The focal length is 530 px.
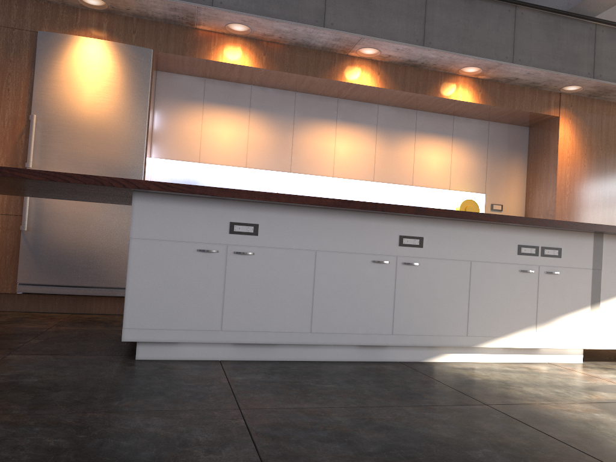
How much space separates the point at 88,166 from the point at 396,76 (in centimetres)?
315

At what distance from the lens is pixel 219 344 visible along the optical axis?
3.03 meters

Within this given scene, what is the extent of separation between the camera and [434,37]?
5183mm

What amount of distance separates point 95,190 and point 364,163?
142 inches

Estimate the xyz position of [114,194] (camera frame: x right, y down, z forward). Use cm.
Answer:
(-126, -28, 311)

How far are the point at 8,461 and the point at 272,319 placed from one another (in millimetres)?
1696

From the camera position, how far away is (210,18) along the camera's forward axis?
15.8ft

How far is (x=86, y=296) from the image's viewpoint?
15.7 ft

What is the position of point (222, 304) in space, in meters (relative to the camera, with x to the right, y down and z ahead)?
(-0.60, 0.35, 2.98)

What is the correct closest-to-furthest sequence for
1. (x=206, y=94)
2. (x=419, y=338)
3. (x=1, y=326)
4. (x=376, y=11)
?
(x=419, y=338) < (x=1, y=326) < (x=376, y=11) < (x=206, y=94)

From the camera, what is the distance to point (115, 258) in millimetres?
4742

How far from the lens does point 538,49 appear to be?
5.51 metres

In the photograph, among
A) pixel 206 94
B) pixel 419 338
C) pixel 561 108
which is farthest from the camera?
pixel 561 108

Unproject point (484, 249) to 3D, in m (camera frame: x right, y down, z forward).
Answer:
(1.00, 0.05, 3.45)

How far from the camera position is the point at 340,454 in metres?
1.66

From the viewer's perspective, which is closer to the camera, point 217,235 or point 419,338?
point 217,235

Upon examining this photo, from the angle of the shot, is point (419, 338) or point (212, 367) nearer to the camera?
point (212, 367)

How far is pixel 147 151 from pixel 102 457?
3.81 metres

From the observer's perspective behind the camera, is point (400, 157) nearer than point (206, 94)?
No

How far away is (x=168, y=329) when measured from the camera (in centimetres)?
290

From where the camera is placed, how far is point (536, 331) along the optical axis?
3556mm

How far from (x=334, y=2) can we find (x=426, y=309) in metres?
3.11

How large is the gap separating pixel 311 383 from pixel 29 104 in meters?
3.74
